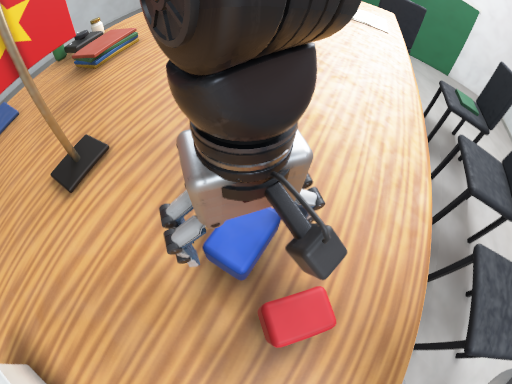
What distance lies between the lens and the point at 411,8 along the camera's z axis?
1.446 m

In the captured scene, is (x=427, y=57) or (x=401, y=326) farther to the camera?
(x=427, y=57)

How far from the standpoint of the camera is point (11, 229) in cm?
28.7

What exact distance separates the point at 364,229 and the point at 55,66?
1.209 meters

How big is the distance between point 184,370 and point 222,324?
81mm

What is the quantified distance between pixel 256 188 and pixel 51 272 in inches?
14.82

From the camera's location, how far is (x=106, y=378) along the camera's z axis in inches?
7.85

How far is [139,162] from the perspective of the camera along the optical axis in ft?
1.264

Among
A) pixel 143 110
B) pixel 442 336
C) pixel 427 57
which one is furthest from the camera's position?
pixel 427 57

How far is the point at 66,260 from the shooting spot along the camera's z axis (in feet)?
0.916

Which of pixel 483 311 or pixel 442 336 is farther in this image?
pixel 442 336

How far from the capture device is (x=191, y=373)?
22.3 cm

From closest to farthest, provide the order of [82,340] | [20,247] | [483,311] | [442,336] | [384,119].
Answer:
[82,340]
[20,247]
[384,119]
[483,311]
[442,336]

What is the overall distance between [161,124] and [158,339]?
0.384 meters

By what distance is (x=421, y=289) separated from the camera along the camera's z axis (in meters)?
0.288

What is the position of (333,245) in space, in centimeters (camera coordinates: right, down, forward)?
(4.2, 2.9, 12.2)

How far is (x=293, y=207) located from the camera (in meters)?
0.139

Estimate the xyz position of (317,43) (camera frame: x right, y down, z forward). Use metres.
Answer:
(0.219, -0.529, 0.709)

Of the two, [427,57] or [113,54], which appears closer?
[113,54]

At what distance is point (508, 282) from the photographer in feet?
1.911

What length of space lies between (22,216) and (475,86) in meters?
5.178

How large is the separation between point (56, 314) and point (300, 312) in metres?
0.352

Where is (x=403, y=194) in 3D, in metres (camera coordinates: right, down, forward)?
(0.274, 0.005, 0.381)
